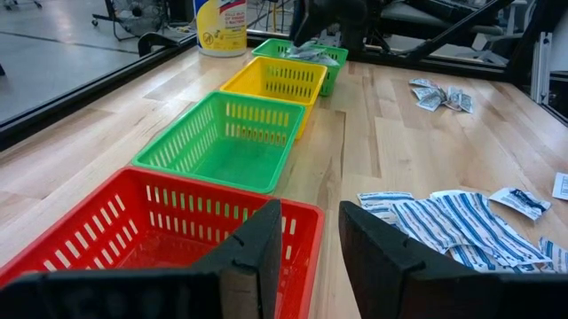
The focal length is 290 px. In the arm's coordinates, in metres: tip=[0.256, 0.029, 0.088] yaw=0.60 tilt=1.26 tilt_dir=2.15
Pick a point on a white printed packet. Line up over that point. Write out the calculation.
White printed packet: at (516, 198)
Where the gripper would land: (295, 304)
Offset right in the image ≈ 0.263 m
Offset up in the image ≈ 0.158 m
Image right, in the arm's axes = (cos(yaw), sin(yaw)) = (cos(0.60), sin(0.60)) = (0.825, 0.565)
Image up, in the arm's axes = (-sin(yaw), cos(yaw)) = (-0.565, 0.825)
Move = offset right × image right + offset up × image up = 0.263 × (0.825, 0.565) + 0.158 × (-0.565, 0.825) = (0.128, 0.279) m
New position = tip + move = (0.256, 0.029) + (0.128, 0.279) = (0.384, 0.308) m
Length of the move = √(0.128² + 0.279²) = 0.307 m
Lined up before the move (within 0.02 m)? 0.307 ≥ 0.02, so no
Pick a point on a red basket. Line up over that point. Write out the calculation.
Red basket: at (153, 220)
Where the gripper would land: (295, 304)
Offset right in the image ≈ -0.121 m
Offset up in the image ≈ 0.095 m
Image right, in the arm's axes = (cos(yaw), sin(yaw)) = (cos(0.60), sin(0.60)) = (0.825, 0.565)
Image up, in the arm's axes = (-sin(yaw), cos(yaw)) = (-0.565, 0.825)
Move = offset right × image right + offset up × image up = -0.121 × (0.825, 0.565) + 0.095 × (-0.565, 0.825) = (-0.153, 0.010) m
New position = tip + move = (0.256, 0.029) + (-0.153, 0.010) = (0.103, 0.039) m
Length of the move = √((-0.153)² + 0.010²) = 0.153 m
Lined up before the move (within 0.02 m)? 0.153 ≥ 0.02, so no
